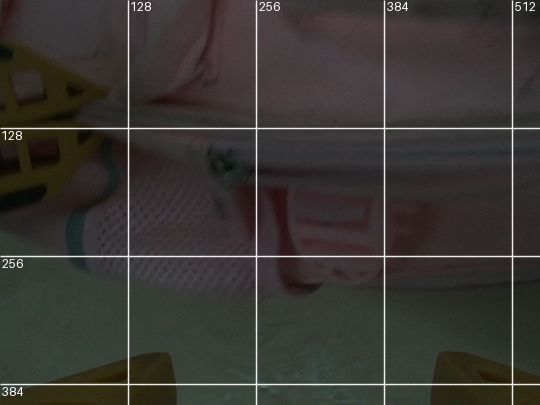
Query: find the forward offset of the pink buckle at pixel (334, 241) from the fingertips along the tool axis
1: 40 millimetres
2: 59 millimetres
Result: 2: 59 millimetres
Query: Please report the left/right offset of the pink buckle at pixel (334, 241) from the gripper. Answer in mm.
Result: right: 9 millimetres
